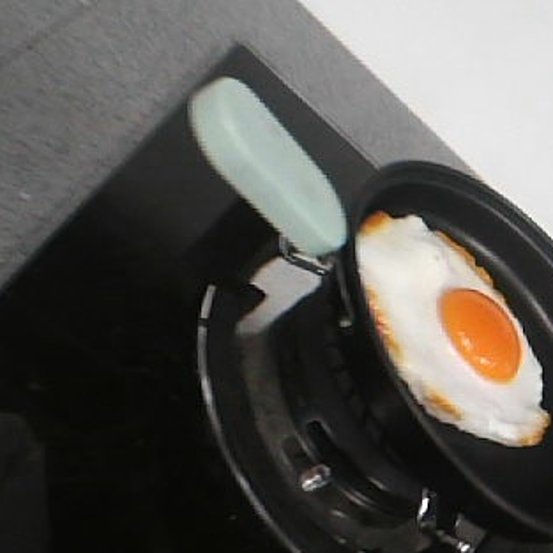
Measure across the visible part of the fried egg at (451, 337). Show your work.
Real size ≈ 10.6 cm
Opposite edges: (376, 214), (518, 445)
Apparent size = √((518 − 376)² + (445 − 214)²) = 271 px
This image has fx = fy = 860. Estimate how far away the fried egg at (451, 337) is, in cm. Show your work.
Depth = focal length × real size / apparent size = 860 × 10.6 / 271 = 33.6 cm
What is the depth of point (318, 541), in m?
0.318
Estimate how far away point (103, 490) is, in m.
0.278
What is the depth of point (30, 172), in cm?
33.2
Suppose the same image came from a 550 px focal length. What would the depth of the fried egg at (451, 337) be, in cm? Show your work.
Depth = focal length × real size / apparent size = 550 × 10.6 / 271 = 21.5 cm
